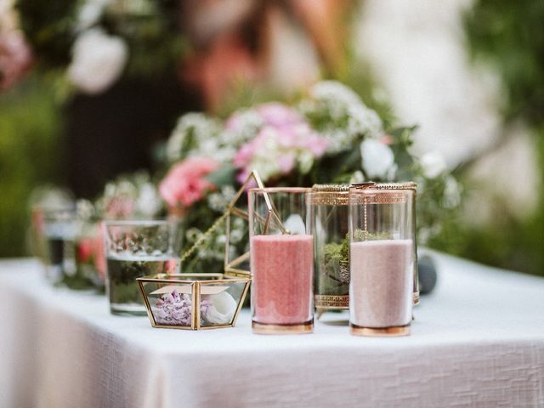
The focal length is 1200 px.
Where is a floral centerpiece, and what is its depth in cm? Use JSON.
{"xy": [294, 160], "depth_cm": 148.1}
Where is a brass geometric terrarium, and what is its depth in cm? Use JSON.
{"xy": [201, 286], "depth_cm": 123.3}
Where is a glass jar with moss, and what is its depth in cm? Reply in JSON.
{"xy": [331, 247], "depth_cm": 128.7}
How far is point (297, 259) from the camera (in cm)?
119.4
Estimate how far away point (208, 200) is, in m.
1.555
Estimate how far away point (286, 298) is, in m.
1.193
